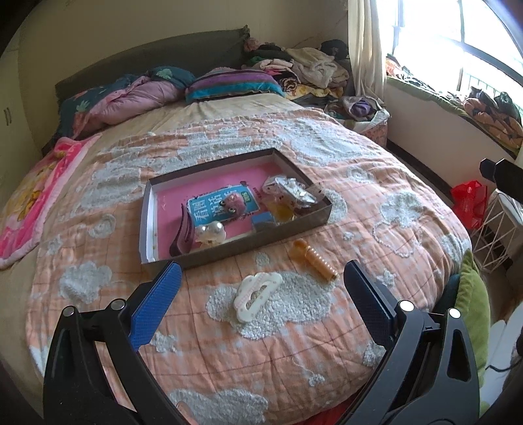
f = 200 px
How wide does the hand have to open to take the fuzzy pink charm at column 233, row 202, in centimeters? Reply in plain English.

To fit around the fuzzy pink charm at column 233, row 202, the fingers should spread 3.5 cm.

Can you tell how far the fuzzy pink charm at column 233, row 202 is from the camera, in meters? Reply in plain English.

The fuzzy pink charm at column 233, row 202 has a depth from the camera of 0.330 m.

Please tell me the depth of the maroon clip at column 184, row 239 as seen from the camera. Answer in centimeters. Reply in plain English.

From the lens, the maroon clip at column 184, row 239 is about 28.4 cm away.

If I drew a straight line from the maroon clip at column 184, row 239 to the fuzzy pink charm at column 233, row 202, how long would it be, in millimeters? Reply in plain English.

The distance separating the maroon clip at column 184, row 239 and the fuzzy pink charm at column 233, row 202 is roughly 100 mm.

